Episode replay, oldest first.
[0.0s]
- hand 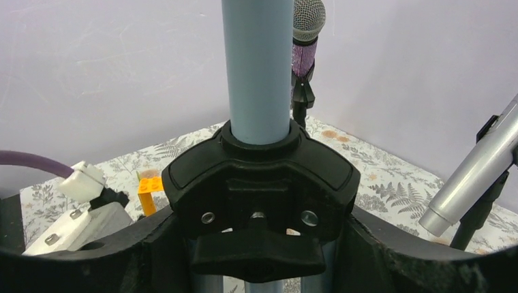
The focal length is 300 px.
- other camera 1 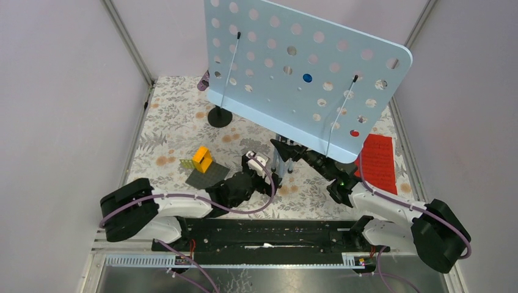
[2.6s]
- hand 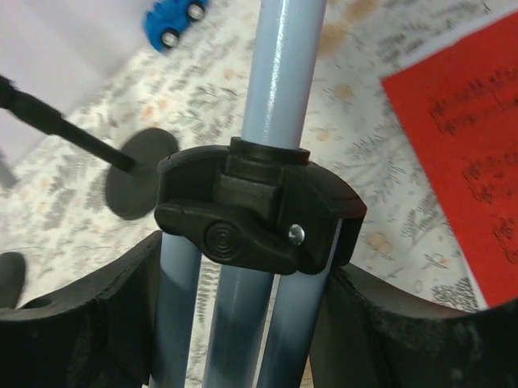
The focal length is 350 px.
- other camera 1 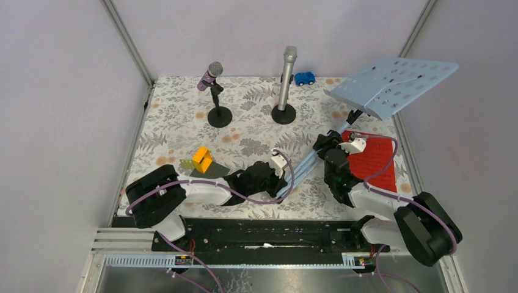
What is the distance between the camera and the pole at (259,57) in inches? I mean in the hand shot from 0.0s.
3
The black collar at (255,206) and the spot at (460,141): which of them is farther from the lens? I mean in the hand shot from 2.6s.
spot at (460,141)
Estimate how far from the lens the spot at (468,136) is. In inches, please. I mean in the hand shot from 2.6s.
9
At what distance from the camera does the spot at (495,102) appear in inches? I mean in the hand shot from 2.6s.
9
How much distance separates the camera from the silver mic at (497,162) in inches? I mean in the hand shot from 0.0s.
11
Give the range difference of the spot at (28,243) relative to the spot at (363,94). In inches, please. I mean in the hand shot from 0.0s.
-8
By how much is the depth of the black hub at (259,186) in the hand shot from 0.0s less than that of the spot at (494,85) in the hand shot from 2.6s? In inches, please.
6
